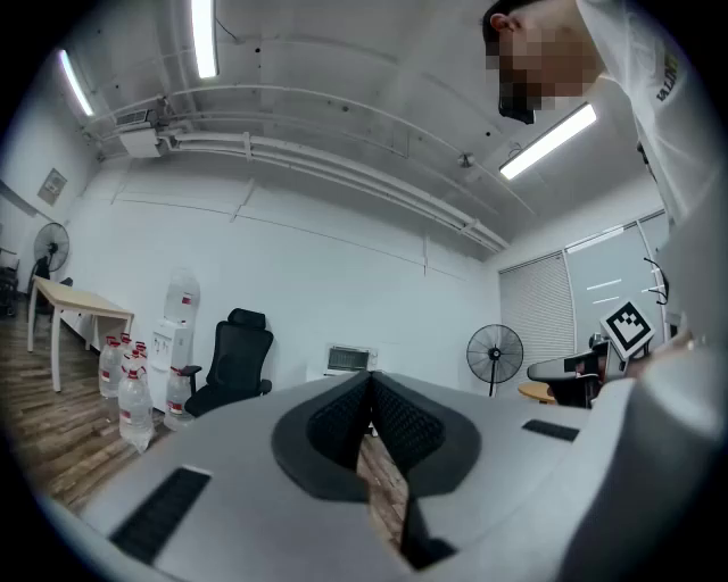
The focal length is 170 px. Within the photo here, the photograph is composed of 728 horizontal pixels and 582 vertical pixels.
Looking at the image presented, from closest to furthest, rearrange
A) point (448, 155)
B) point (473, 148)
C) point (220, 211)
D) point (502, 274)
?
point (220, 211)
point (473, 148)
point (448, 155)
point (502, 274)

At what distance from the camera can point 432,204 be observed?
190.3 cm

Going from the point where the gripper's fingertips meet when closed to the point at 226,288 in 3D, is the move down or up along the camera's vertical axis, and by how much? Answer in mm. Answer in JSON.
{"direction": "up", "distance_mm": 71}

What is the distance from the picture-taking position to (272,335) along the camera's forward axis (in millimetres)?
1442

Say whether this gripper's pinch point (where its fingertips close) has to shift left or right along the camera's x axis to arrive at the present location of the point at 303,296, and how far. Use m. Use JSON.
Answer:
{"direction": "left", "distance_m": 0.659}

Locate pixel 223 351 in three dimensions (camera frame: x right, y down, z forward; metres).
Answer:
(-1.229, 0.530, 1.168)

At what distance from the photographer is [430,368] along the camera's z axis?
1972 mm

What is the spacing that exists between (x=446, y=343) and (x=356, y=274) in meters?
1.495

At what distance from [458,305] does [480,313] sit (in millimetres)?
533

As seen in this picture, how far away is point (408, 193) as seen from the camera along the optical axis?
6.037 ft

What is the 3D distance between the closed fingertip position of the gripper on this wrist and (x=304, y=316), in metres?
1.666

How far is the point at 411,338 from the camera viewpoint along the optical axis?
1970mm

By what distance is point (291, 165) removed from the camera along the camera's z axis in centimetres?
154.7

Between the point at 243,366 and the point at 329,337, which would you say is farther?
the point at 329,337

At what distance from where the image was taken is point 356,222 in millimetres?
2069

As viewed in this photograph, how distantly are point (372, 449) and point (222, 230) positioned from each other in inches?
107.86

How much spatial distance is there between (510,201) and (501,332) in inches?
90.96

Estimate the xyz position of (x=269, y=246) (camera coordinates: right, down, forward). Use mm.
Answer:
(-1049, -468, 1655)

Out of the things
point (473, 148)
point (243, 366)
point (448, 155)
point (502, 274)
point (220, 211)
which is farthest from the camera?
point (502, 274)

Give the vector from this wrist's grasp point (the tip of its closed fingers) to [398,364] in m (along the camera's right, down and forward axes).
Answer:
(0.346, 0.797, 1.740)

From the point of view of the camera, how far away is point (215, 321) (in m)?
1.333

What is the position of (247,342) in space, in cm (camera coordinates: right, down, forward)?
(-106.1, 46.8, 130.4)

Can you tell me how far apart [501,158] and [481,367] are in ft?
9.613

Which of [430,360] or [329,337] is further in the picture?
[430,360]

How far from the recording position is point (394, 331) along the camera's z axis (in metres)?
1.918

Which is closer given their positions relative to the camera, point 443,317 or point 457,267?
point 443,317

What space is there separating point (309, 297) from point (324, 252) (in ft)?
1.707
